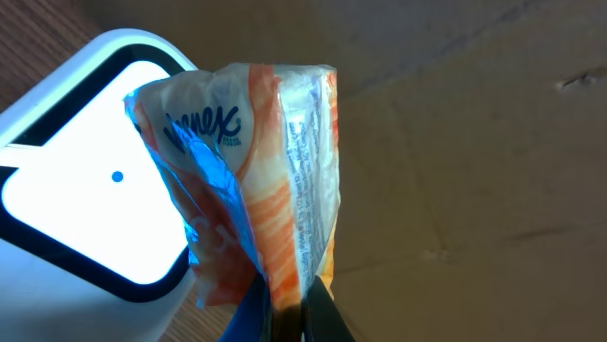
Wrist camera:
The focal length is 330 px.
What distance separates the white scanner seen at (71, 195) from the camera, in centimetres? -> 10 cm
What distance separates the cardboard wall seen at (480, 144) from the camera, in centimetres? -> 20 cm
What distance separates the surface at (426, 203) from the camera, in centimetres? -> 24 cm
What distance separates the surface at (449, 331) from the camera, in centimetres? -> 32 cm
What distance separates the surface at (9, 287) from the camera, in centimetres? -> 9 cm
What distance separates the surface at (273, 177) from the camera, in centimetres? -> 7 cm
